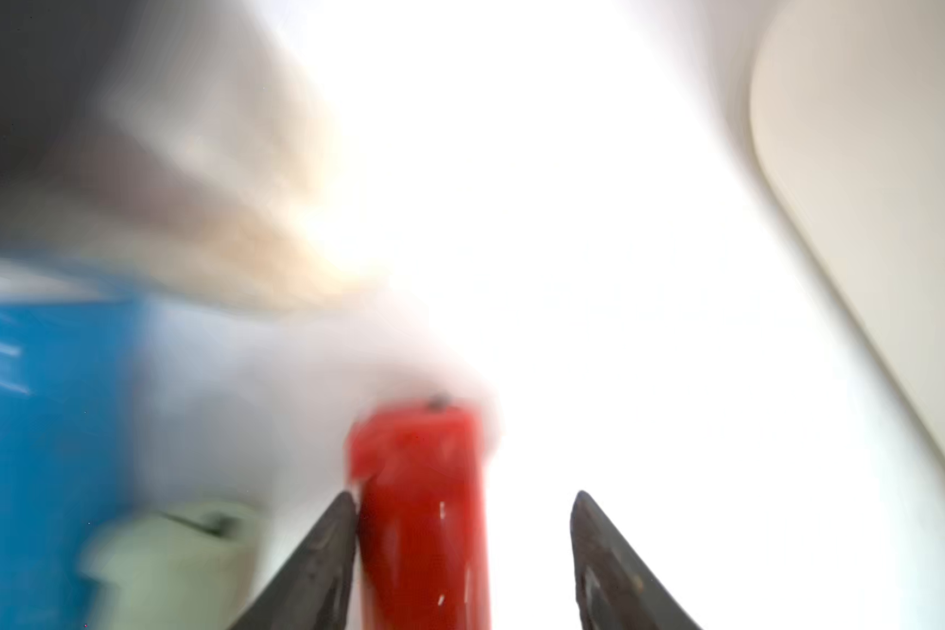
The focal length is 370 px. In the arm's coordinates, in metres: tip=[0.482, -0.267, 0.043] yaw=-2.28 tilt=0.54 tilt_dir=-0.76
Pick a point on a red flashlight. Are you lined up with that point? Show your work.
Red flashlight: at (422, 517)
Where the gripper would land: (461, 505)
Gap right in the image ≈ -0.010 m
Gap up in the image ≈ 0.002 m
Image right, in the arm's axes = (cos(yaw), sin(yaw)) = (cos(-2.28), sin(-2.28)) = (-0.651, -0.759)
Image up, in the arm's axes = (-sin(yaw), cos(yaw)) = (0.759, -0.651)
Move = gap right × image right + gap up × image up = -0.010 × (-0.651, -0.759) + 0.002 × (0.759, -0.651) = (0.008, 0.006) m
New position = tip + move = (0.482, -0.267) + (0.008, 0.006) = (0.490, -0.261) m
Length of the move = √(0.008² + 0.006²) = 0.010 m
Lined up (within 0.02 m)? 0.010 < 0.02, so yes
